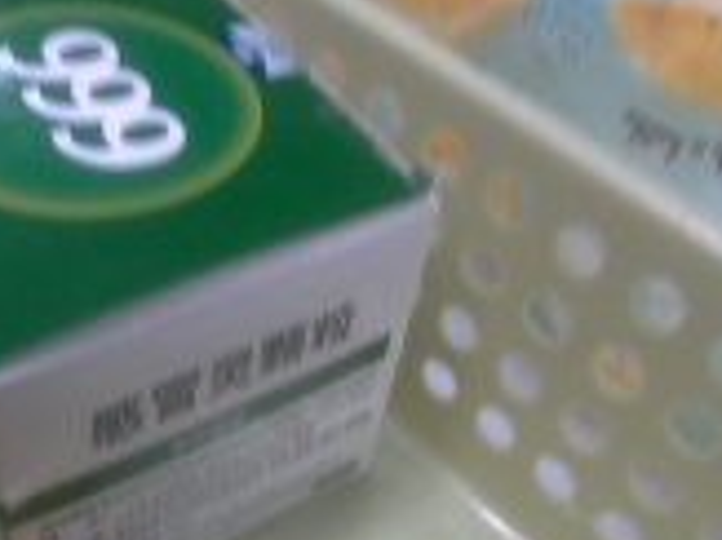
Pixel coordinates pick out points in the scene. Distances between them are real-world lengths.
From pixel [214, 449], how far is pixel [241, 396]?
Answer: 12 mm
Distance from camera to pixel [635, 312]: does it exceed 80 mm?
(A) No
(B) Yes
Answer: B
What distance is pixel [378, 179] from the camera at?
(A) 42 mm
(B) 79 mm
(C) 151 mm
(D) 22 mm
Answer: C
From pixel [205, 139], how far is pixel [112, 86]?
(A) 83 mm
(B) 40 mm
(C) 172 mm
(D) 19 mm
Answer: D
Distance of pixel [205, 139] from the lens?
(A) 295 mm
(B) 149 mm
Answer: B
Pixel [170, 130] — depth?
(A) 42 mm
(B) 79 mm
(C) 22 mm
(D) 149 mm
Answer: D
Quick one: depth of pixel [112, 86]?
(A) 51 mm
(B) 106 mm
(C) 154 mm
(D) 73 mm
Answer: C
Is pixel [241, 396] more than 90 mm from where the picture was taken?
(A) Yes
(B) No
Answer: A
